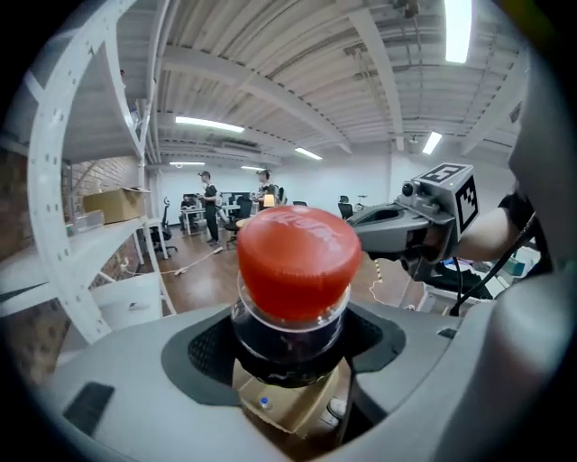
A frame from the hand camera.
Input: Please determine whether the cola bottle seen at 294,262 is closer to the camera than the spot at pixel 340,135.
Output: yes
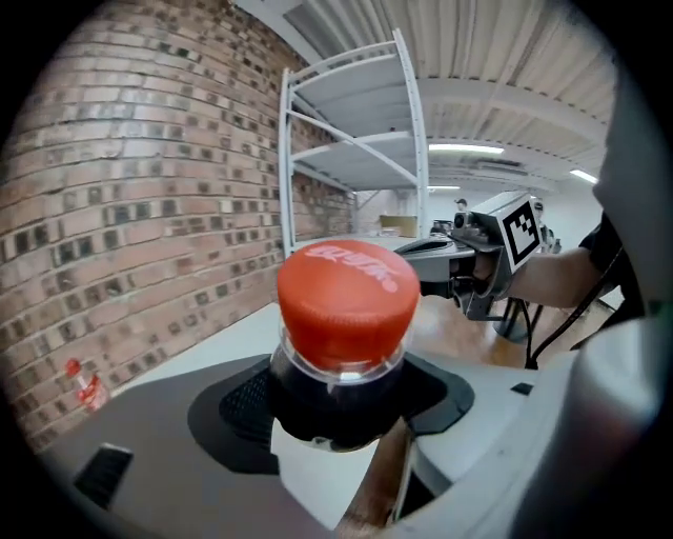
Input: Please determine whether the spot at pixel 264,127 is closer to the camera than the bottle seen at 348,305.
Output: no
